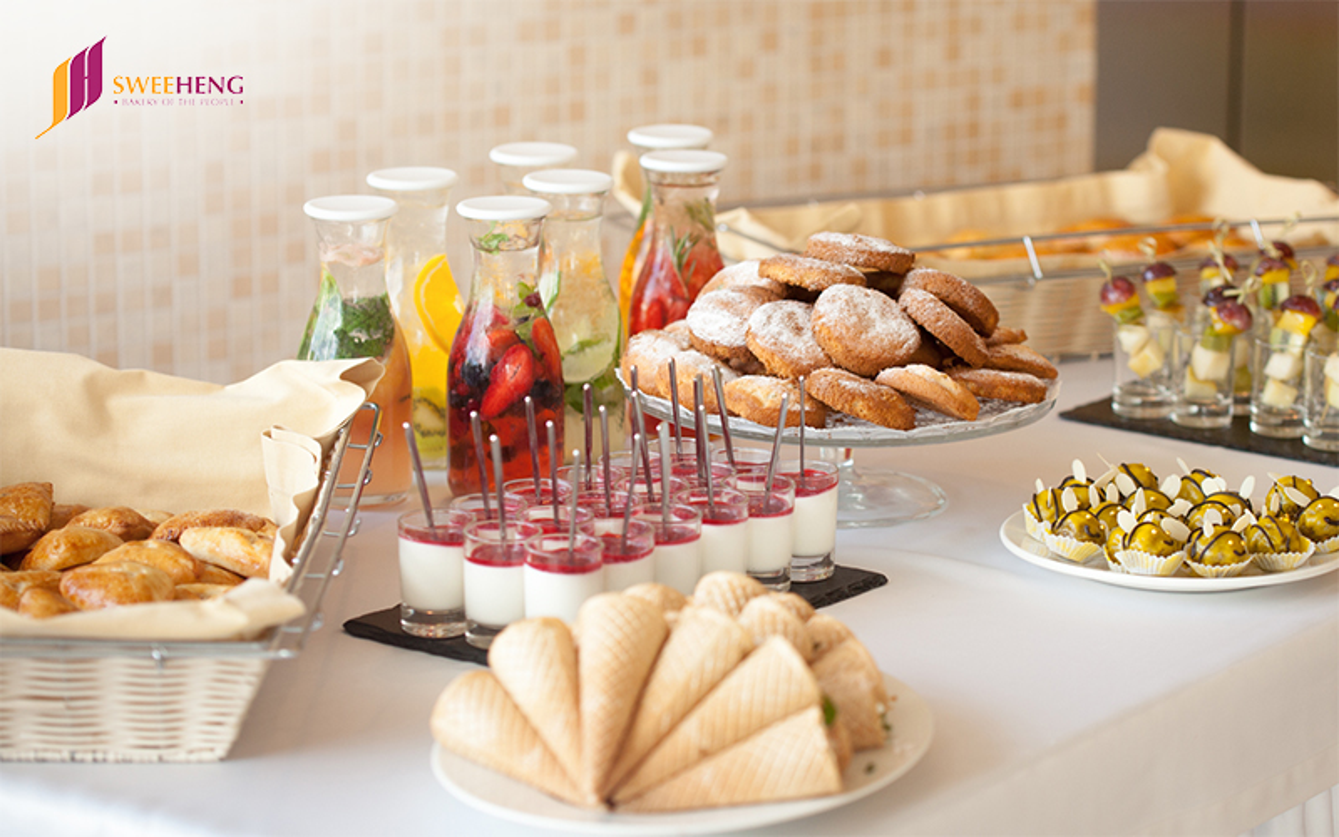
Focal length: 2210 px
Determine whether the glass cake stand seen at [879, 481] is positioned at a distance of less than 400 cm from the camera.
yes
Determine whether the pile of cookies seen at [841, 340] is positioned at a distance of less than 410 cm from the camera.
yes
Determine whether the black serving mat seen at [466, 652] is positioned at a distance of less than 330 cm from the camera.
yes
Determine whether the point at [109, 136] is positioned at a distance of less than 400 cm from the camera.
yes
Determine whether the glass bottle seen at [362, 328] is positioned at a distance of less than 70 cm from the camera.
no
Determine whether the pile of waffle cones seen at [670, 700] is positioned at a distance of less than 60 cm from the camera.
no
